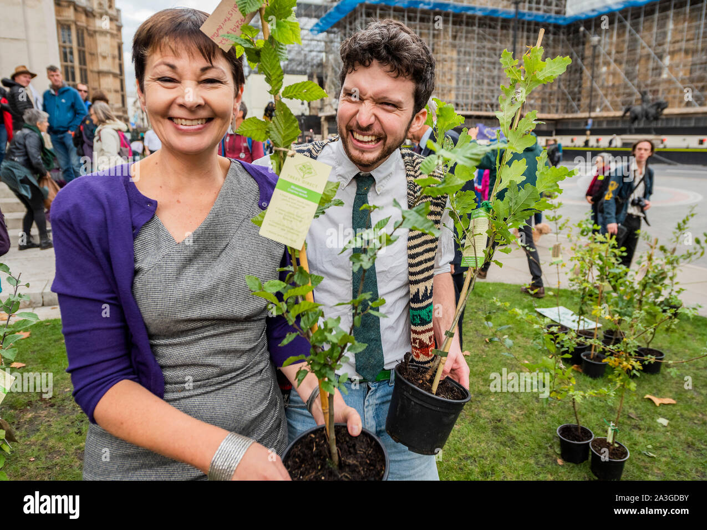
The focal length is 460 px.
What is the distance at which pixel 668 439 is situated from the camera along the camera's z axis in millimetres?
3372

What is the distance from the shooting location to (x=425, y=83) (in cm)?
179

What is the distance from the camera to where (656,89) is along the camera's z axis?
44272 mm

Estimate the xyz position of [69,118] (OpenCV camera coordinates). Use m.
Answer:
(-5.16, -2.66, 8.38)

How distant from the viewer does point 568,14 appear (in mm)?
53920

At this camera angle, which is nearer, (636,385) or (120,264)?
(120,264)

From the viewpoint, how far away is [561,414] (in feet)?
12.1

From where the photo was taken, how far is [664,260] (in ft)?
14.9

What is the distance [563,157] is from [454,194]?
34487 millimetres

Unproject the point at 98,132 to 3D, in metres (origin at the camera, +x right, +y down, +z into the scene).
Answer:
(-3.94, -2.05, 7.14)

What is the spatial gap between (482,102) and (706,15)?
20227 millimetres

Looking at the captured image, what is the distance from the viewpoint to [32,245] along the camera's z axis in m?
6.93

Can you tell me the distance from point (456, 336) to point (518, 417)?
1.75 metres

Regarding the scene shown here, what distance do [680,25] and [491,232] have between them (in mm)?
56138

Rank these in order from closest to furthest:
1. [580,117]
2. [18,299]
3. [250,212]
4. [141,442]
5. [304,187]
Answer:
1. [304,187]
2. [141,442]
3. [250,212]
4. [18,299]
5. [580,117]

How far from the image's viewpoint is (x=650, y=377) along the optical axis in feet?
13.9

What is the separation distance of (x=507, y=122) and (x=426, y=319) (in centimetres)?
79

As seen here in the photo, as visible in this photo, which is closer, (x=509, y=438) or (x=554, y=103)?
(x=509, y=438)

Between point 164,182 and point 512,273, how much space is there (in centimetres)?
628

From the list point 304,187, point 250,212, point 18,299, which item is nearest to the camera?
point 304,187

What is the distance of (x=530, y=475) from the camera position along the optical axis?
9.87ft

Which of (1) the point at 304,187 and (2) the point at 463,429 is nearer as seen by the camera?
(1) the point at 304,187

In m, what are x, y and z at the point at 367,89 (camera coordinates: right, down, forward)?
(0.05, -0.63, 1.66)
